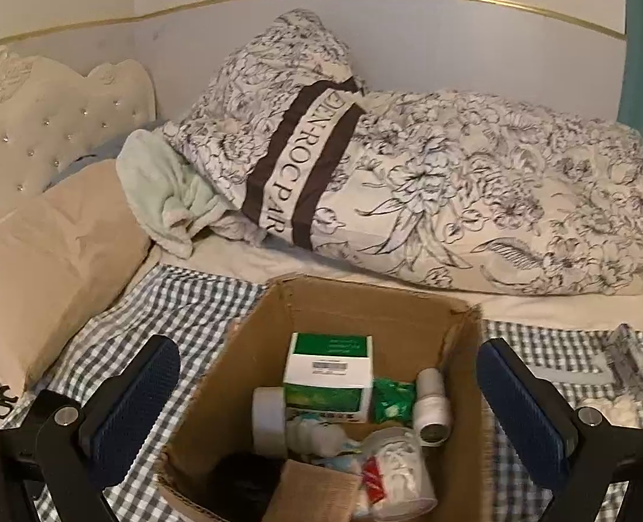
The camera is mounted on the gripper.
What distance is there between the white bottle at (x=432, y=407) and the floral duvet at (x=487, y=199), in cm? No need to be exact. About 37 cm
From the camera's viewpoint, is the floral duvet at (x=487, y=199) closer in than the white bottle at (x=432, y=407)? No
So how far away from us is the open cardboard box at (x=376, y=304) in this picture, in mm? About 389 mm
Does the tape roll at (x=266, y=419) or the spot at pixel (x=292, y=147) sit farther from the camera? The spot at pixel (x=292, y=147)
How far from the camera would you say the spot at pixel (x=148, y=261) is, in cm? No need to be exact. About 68 cm
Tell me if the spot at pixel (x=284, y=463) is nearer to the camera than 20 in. Yes
